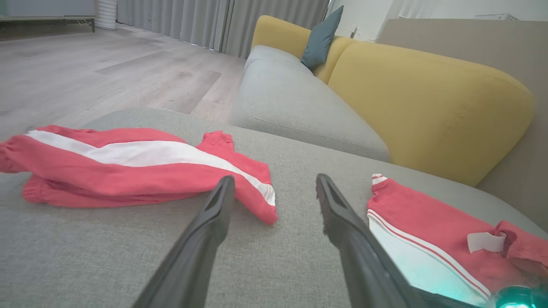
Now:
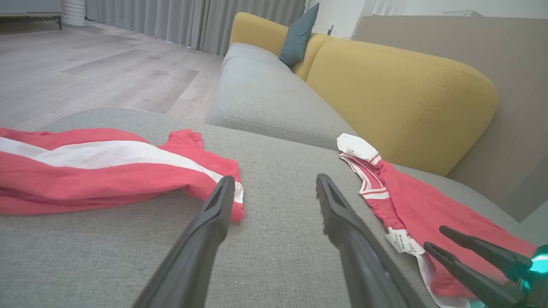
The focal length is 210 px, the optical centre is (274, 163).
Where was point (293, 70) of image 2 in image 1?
[315, 73]
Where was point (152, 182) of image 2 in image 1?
[195, 182]
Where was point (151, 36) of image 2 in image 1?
[177, 38]
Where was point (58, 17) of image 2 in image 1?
[91, 20]
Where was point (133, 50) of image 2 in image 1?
[160, 52]
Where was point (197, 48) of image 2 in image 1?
[219, 51]
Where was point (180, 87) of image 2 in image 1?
[204, 88]
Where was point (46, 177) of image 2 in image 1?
[97, 173]
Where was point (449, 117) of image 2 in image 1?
[481, 125]
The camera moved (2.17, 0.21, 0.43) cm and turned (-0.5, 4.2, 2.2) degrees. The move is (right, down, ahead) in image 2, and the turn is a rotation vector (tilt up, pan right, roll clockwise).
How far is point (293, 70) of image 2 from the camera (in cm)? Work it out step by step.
Match in image 1: (315, 73)
Lens distortion: small
With the camera's turn undone = (315, 73) rotated by (0.5, -4.2, -2.2) degrees = (296, 71)
Shift in x = 296 - 293 = 3 px, too small to triangulate
Estimated depth ≈ 183.8 cm
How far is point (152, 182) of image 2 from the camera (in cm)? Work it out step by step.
Match in image 1: (195, 182)
Lens distortion: small
With the camera's turn undone = (195, 182) rotated by (0.5, -4.2, -2.2) degrees = (178, 184)
Shift in x = 178 - 152 = 26 px
Pixels from centre = 178 - 274 = -96 px
Depth = (focal length · move right - pixels from centre · move ahead) / shift = (210 · 2.17 - (-96) · 0.43) / 26 = (455.7 - (-41.28)) / 26 = 496.98 / 26 = 19.1 cm
